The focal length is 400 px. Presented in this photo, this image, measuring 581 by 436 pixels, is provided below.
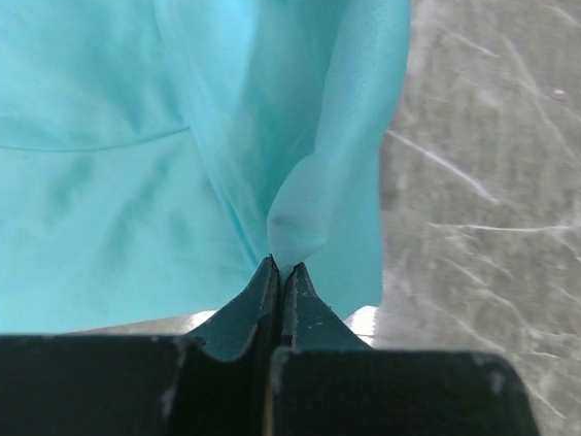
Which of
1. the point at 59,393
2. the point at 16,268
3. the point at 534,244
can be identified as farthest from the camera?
the point at 534,244

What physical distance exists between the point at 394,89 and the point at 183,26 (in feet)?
0.41

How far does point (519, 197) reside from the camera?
25.7cm

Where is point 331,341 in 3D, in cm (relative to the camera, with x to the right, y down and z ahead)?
(0.8, 2.4, 7.7)

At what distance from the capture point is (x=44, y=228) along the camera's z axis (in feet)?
0.73

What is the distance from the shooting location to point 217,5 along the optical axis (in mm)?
221

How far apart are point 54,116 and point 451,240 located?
0.25 metres

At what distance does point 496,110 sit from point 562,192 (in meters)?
0.07

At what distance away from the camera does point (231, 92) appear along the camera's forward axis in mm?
224

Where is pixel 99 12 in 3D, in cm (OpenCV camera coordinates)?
(-10.5, -11.3, 22.5)

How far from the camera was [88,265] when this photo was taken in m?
0.22

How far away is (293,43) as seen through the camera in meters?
0.23

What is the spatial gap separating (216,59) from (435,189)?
152 mm

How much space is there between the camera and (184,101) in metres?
0.23

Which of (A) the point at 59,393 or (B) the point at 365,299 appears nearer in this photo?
(A) the point at 59,393

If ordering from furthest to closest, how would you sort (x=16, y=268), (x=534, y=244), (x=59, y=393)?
(x=534, y=244) > (x=16, y=268) > (x=59, y=393)

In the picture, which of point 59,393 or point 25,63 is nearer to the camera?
point 59,393

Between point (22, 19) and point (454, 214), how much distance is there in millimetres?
273

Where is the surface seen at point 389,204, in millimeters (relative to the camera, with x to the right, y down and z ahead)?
(63, -8, 252)

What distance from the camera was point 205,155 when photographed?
0.23 metres

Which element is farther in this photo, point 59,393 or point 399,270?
point 399,270

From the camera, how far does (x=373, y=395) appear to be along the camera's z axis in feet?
0.10

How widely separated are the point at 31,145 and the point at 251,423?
0.739 ft
